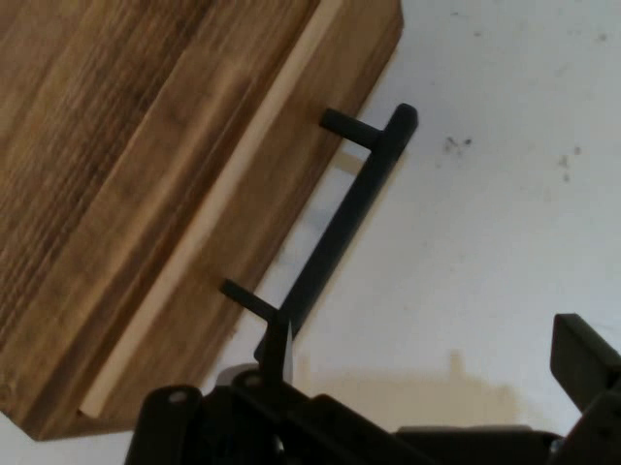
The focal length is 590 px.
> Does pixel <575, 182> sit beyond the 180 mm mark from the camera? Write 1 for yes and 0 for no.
1
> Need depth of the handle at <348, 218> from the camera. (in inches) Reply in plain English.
Relative to the camera, the handle at <348, 218> sits at a depth of 13.8 in.
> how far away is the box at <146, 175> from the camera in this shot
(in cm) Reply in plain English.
In this image, the depth of the box at <146, 175> is roughly 32.0 cm.
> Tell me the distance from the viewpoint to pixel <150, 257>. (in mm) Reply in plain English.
In this image, the depth of pixel <150, 257> is roughly 311 mm.
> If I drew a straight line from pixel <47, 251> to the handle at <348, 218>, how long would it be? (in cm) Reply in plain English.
Pixel <47, 251> and the handle at <348, 218> sit about 17.1 cm from each other.
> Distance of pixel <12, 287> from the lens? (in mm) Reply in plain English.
The estimated depth of pixel <12, 287> from the camera is 326 mm.
